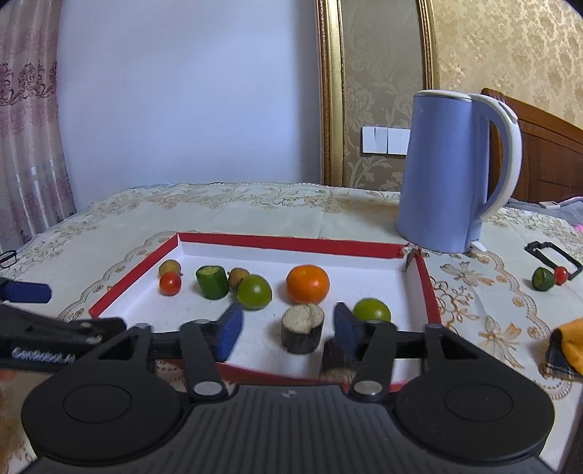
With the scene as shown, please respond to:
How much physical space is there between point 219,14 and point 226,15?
0.094 ft

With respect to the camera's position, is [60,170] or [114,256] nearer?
[114,256]

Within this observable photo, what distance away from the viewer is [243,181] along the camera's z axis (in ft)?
3.276

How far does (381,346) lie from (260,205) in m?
0.487

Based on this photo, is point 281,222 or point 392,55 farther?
point 392,55

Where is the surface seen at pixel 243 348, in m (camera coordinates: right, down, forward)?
(-0.039, 0.091, 0.222)

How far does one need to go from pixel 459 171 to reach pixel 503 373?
1.096 feet

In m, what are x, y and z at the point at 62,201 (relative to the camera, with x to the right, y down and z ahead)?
(-1.127, -0.212, 0.998)

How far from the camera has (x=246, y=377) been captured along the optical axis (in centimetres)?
17.1

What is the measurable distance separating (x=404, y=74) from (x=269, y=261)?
79.4cm

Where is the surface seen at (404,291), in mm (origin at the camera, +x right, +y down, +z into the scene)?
(126, 53, 276)

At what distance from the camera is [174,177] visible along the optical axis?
1000 mm

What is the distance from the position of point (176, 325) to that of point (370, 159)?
80.0 centimetres

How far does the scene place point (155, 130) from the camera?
0.917 meters

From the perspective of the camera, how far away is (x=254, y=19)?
723 mm

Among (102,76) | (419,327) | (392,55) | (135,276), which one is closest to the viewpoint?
(419,327)

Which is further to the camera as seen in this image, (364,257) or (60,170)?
(60,170)

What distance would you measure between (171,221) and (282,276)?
0.984 feet

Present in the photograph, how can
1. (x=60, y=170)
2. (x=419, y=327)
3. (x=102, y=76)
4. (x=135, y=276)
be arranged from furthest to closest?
(x=60, y=170) → (x=102, y=76) → (x=135, y=276) → (x=419, y=327)

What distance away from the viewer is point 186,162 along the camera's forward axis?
974 millimetres

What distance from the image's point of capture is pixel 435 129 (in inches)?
11.96

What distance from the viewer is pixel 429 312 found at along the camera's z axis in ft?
0.701

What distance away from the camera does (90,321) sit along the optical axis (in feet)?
0.439
